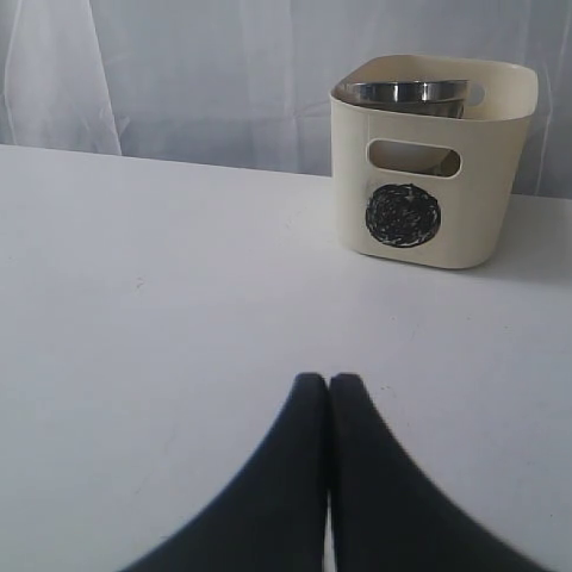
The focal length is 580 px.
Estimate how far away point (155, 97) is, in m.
0.80
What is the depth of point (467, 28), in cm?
68.1
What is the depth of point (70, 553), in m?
0.28
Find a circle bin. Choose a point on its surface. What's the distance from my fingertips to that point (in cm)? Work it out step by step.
Where the fingertips would meet: at (327, 416), depth ≈ 12.0 cm
Circle bin: at (421, 181), depth ≈ 48.8 cm
Ahead = object depth - fingertip depth = 48.8 - 12.0 = 36.8 cm
Right of the fingertips ≈ 8.3 cm
Down from the fingertips ≈ -9.7 cm
Total distance = sqrt(ahead^2 + right^2 + down^2) = sqrt(36.8^2 + 8.3^2 + (-9.7)^2) = 39.0 cm
